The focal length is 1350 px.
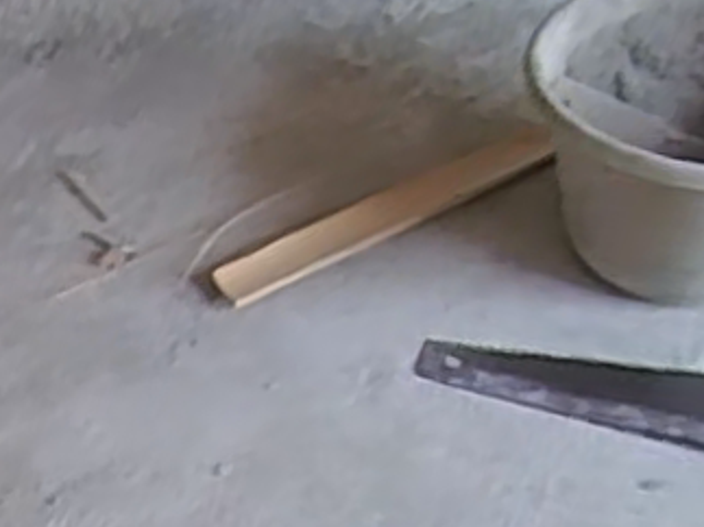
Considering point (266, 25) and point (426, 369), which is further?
point (266, 25)

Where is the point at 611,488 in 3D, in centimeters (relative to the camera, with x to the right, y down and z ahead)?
(16.6, 14.6, 90.5)

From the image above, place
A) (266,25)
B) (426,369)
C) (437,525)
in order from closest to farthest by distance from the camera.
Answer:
(437,525), (426,369), (266,25)

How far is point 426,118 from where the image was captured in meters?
1.167

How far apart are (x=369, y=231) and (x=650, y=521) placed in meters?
0.301

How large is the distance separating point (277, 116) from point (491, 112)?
0.182 m

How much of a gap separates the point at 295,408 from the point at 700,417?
10.65 inches

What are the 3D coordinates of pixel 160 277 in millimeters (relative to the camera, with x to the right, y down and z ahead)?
(-145, 11, 1015)

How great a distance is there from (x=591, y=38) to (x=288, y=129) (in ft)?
0.846

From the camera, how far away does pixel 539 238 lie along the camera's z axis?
1064 millimetres

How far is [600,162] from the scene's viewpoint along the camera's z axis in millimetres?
916

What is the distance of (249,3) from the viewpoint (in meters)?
1.193

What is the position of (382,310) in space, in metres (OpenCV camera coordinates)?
(0.021, 0.034, 0.992)

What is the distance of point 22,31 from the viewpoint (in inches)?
46.20

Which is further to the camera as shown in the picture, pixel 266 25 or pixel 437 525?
pixel 266 25

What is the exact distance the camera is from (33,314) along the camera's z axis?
0.997m

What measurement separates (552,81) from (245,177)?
253 millimetres

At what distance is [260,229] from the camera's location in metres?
1.035

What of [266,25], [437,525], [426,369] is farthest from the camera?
[266,25]

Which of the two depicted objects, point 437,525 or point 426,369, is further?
point 426,369

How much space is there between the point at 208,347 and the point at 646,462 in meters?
0.309

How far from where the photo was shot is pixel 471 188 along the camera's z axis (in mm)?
1085

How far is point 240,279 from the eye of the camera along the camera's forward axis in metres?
1.005
